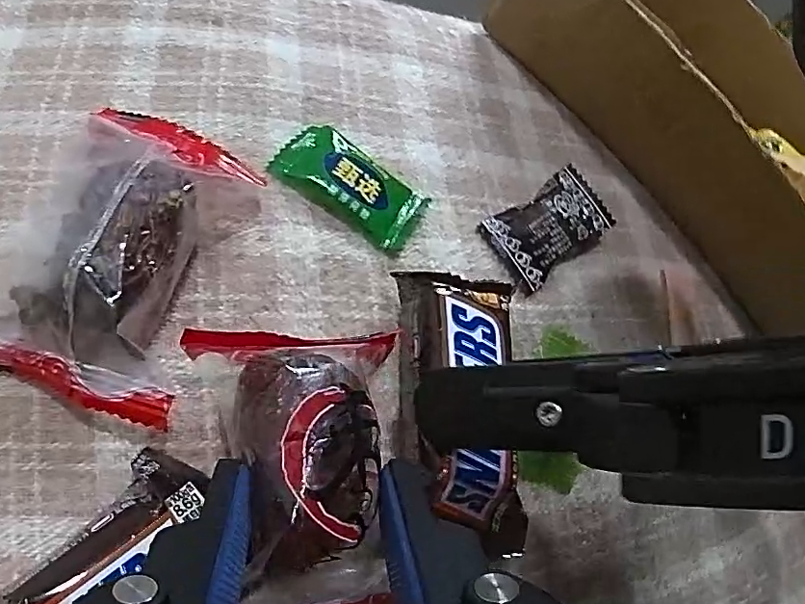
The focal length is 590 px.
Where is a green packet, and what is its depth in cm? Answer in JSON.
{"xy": [324, 164], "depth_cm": 16.8}
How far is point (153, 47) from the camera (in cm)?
17.2
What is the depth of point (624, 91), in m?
0.194
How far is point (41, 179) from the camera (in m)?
0.147
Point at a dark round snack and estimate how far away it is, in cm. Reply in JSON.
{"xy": [307, 430], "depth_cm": 11.0}
